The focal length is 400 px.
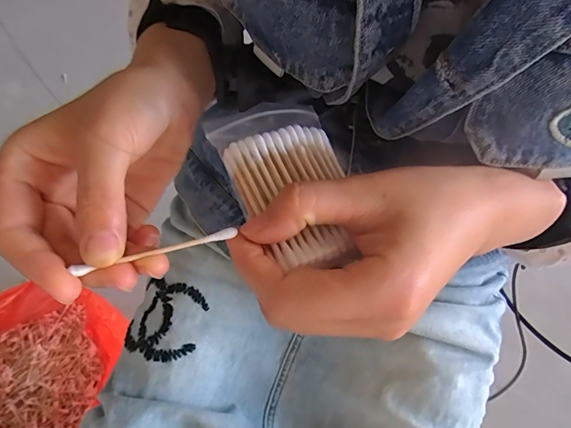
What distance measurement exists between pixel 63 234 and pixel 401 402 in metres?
0.31

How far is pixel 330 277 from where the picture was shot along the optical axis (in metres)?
0.15

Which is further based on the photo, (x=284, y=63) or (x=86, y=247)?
(x=284, y=63)

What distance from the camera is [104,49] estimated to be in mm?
1768

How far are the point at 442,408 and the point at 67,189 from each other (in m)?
0.34

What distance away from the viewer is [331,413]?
0.39 metres

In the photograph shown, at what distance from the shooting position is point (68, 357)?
2.395 ft

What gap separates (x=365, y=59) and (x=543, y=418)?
908 millimetres

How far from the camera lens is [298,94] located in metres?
0.33

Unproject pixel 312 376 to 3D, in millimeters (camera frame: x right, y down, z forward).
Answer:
(26, 155, 383)

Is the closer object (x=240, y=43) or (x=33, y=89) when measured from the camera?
(x=240, y=43)

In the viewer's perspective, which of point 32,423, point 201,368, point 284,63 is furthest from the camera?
point 32,423

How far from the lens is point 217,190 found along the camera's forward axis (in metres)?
0.38

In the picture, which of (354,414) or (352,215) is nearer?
(352,215)

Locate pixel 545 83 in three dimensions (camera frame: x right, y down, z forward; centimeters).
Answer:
(11.3, -5.7, 17.4)

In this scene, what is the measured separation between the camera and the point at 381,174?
0.575 feet

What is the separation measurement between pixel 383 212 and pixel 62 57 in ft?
6.05

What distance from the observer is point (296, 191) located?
0.539 ft

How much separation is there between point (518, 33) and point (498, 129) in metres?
0.05

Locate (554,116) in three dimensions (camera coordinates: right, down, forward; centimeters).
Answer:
(12.2, -4.4, 18.2)

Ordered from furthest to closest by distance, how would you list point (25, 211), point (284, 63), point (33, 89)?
1. point (33, 89)
2. point (284, 63)
3. point (25, 211)

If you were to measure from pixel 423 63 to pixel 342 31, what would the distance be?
0.193 feet

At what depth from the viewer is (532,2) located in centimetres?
15.3
